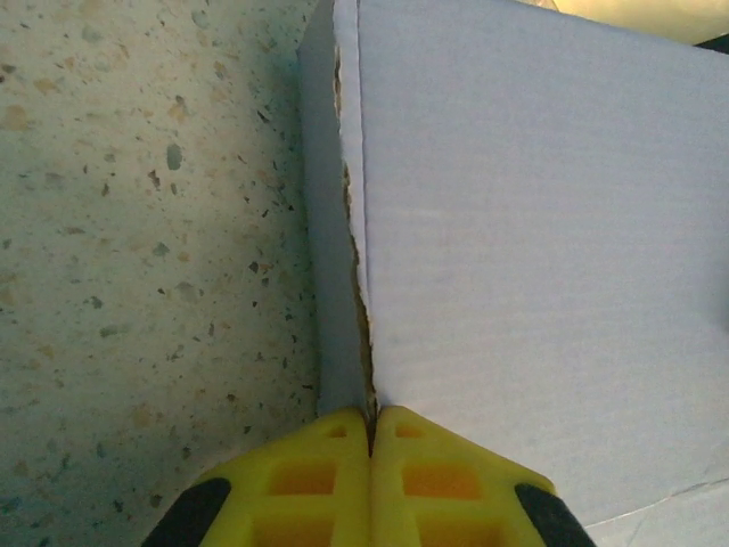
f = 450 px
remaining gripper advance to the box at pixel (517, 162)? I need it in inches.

2.0

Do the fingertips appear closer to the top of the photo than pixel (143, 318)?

no

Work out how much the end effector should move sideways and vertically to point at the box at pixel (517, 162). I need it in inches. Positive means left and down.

-1.5, -1.8

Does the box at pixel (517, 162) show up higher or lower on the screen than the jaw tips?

higher

